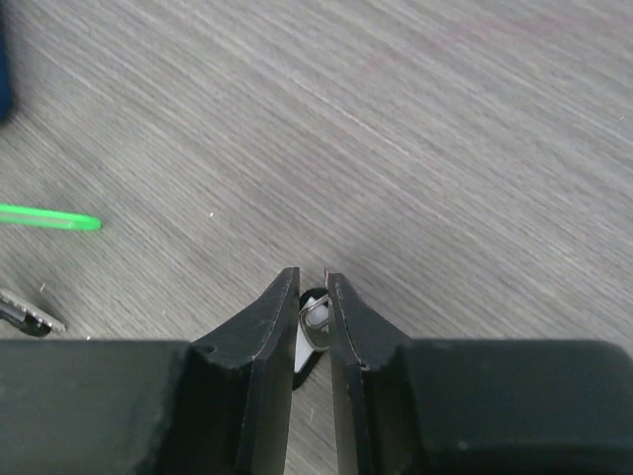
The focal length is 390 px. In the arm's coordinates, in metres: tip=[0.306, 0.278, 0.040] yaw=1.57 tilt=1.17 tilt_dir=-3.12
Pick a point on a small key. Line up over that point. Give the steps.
Small key: at (315, 315)
Where the gripper would land: (314, 292)
Gap right in the image ~ 0.000 m
Gap up in the image ~ -0.009 m
Image right, in the arm's axes = (cos(yaw), sin(yaw)) = (cos(1.57), sin(1.57)) = (0.001, 1.000)
Image up, in the arm's axes = (-sin(yaw), cos(yaw)) = (-1.000, 0.001)
Move = gap right * image right + gap up * image up = 0.000 * (0.001, 1.000) + (-0.009) * (-1.000, 0.001) = (0.009, 0.000) m
Goal = tip + move = (0.306, 0.278) + (0.009, 0.000) = (0.315, 0.278) m
Distance to move = sqrt(0.009**2 + 0.000**2) = 0.009 m
Lined up already (within 0.02 m)? 0.009 < 0.02, so yes
